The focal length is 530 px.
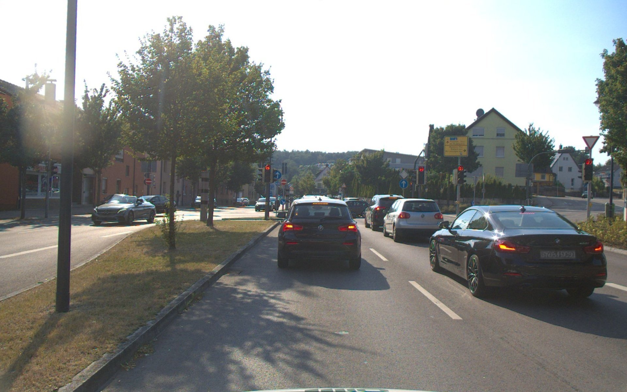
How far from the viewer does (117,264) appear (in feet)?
33.6

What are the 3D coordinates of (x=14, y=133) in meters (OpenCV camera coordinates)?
(-14.84, -2.78, 25.75)

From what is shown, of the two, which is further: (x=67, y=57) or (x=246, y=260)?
(x=246, y=260)

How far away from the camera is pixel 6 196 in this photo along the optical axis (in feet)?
118

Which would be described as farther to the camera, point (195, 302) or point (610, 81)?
point (610, 81)

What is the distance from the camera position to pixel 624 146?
1904 centimetres

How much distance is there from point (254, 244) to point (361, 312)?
912cm

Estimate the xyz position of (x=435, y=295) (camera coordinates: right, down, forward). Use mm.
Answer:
(1835, 1540, 8289)

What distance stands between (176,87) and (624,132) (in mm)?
16333

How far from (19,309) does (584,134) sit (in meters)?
28.9

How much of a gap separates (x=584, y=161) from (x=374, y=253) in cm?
1883

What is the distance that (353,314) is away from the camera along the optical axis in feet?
22.6

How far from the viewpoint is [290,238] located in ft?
34.6

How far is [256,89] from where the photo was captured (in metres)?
22.9

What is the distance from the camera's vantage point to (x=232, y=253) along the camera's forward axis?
498 inches

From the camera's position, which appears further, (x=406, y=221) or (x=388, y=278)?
(x=406, y=221)

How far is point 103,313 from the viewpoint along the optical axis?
234 inches

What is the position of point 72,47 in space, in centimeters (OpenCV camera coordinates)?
(-278, -156, 595)

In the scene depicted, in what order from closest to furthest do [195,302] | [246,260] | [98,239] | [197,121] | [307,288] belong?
[195,302] < [307,288] < [246,260] < [197,121] < [98,239]

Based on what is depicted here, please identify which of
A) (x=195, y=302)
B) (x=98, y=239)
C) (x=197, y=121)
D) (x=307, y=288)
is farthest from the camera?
(x=98, y=239)

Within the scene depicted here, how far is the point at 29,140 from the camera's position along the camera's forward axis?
27.3 meters

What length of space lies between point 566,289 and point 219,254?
290 inches

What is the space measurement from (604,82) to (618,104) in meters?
1.86
